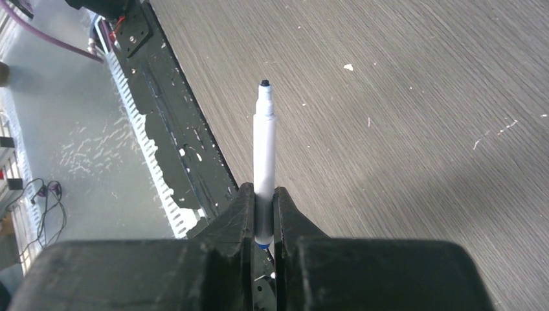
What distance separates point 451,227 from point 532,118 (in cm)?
11.2

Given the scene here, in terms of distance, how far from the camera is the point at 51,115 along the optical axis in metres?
0.594

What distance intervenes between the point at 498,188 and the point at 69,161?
26.44 inches

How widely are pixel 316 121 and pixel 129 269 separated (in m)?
0.299

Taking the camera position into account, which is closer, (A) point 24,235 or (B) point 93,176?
(B) point 93,176

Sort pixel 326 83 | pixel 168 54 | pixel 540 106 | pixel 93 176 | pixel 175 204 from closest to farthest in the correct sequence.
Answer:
pixel 540 106, pixel 326 83, pixel 175 204, pixel 168 54, pixel 93 176

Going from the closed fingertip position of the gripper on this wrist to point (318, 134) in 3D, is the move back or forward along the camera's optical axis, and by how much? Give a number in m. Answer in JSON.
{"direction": "forward", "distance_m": 0.167}

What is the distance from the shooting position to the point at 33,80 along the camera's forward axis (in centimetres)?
64.1

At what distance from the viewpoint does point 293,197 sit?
0.326 m

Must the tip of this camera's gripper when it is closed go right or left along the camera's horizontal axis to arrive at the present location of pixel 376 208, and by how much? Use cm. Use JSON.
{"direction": "right", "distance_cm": 11.0}

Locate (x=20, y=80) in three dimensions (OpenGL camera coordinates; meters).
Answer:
(-0.608, 0.191, -0.672)

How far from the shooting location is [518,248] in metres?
0.229

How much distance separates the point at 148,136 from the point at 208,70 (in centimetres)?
14.6

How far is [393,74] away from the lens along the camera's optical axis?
283mm

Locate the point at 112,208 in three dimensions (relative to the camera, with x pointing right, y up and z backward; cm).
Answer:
(-27.1, -8.5, -47.7)

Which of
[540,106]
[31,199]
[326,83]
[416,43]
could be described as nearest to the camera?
[540,106]

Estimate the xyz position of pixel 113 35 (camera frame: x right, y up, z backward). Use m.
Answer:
(-0.285, 0.223, -0.501)

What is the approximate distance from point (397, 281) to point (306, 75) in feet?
1.040

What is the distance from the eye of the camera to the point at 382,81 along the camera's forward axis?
0.940 feet

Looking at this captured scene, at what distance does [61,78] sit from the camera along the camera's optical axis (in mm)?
583

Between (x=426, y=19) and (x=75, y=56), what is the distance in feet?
2.056

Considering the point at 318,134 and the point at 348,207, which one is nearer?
the point at 348,207

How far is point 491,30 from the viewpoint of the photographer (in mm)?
246

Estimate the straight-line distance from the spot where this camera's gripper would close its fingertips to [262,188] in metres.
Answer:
0.028

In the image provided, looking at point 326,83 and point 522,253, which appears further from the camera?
point 326,83

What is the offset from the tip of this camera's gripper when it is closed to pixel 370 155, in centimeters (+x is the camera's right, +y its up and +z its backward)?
(10.6, 2.1, -13.9)

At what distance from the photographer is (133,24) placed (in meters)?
0.472
